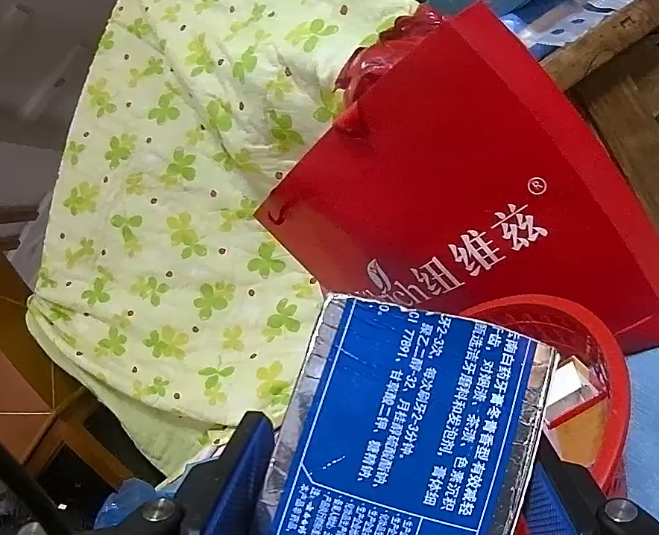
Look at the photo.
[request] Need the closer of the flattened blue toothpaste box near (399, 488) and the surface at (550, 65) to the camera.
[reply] the flattened blue toothpaste box near (399, 488)
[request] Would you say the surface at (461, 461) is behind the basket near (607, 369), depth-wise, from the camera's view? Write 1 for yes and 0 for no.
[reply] 0
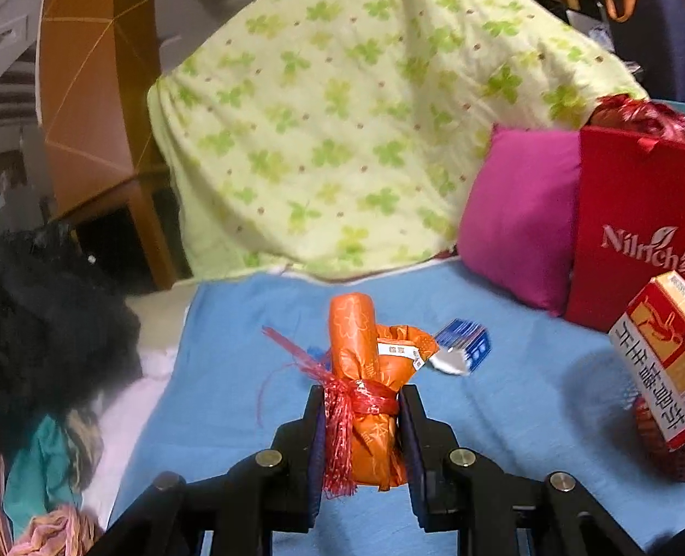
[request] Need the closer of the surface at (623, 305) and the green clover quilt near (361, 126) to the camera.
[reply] the surface at (623, 305)
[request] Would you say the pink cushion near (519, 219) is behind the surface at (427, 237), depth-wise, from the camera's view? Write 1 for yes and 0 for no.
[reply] 0
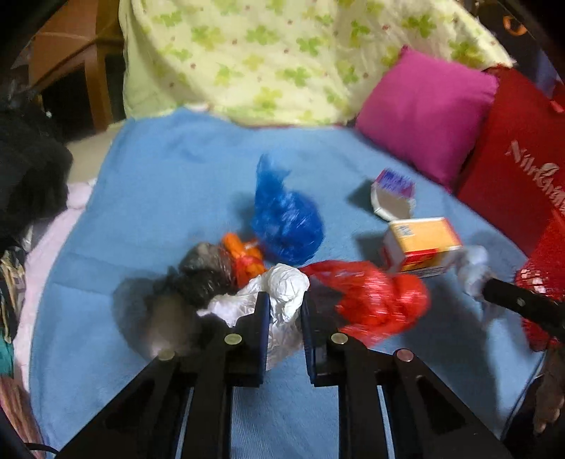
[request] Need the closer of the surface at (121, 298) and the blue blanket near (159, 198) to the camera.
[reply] the surface at (121, 298)
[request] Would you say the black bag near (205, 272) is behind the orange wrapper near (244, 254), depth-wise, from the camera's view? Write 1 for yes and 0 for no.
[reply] 0
